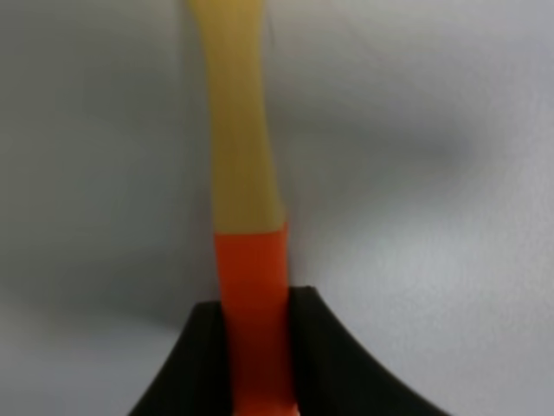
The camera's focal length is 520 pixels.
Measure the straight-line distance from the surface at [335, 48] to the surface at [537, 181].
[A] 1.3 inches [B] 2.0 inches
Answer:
[B]
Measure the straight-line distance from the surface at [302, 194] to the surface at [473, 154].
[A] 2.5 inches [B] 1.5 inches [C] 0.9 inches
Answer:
[B]
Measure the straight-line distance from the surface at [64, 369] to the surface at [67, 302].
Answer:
0.7 inches
